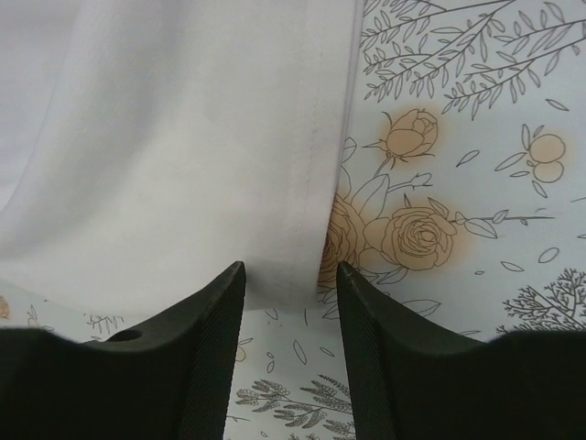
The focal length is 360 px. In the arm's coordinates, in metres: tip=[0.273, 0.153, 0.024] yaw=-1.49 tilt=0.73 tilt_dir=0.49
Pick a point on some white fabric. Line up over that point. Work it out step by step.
White fabric: pixel (171, 127)
Where the gripper would land: (299, 261)
Offset right in the image ≈ -0.062 m
Offset up in the image ≈ 0.059 m
Image right, in the arm's axes = (cos(yaw), sin(yaw)) = (cos(-1.49), sin(-1.49)) = (0.081, -0.997)
Image up, in the arm's axes = (-sin(yaw), cos(yaw)) = (0.997, 0.081)
Move = offset right × image right + offset up × image up = -0.062 × (0.081, -0.997) + 0.059 × (0.997, 0.081) = (0.054, 0.067) m
Target = tip + move = (0.273, 0.153) + (0.054, 0.067) = (0.327, 0.220) m
Length of the move = √(0.054² + 0.067²) = 0.086 m
Lined up before the move (within 0.02 m)? 0.086 ≥ 0.02, so no
